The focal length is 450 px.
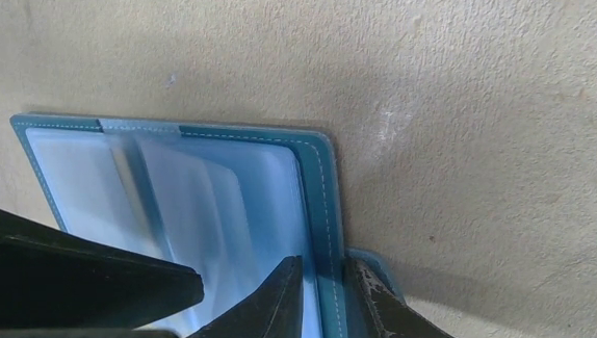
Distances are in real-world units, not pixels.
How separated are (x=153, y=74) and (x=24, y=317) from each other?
0.287ft

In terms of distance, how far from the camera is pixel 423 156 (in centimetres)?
12.2

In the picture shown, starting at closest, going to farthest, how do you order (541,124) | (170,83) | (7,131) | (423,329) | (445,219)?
(423,329)
(541,124)
(445,219)
(170,83)
(7,131)

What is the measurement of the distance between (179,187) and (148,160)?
17 millimetres

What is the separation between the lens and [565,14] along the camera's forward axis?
3.65 inches

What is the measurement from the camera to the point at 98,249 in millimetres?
146

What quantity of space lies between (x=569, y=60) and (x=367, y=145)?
0.055 meters

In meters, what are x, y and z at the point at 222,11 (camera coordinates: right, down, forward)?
(-0.022, -0.046, 0.137)

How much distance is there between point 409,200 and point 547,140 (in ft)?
0.133

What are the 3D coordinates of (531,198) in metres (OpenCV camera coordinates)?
(0.060, 0.007, 0.111)

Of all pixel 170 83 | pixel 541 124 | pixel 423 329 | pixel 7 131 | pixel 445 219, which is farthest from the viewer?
pixel 7 131

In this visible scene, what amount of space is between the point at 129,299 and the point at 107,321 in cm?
1.1

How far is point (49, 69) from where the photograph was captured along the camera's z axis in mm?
191

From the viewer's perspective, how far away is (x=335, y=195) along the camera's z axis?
0.140 metres

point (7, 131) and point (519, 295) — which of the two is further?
point (7, 131)

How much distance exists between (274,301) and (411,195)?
0.173ft

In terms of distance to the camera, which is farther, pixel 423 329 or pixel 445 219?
pixel 445 219

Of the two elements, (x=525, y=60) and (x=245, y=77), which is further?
(x=245, y=77)

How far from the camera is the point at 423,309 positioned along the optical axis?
0.467 ft

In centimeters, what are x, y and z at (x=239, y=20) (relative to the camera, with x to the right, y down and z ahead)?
(-1.7, -4.3, 13.5)

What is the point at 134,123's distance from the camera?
6.90 inches

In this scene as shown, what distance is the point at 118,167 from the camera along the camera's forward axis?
191 mm

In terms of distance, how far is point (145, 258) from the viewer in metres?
0.155
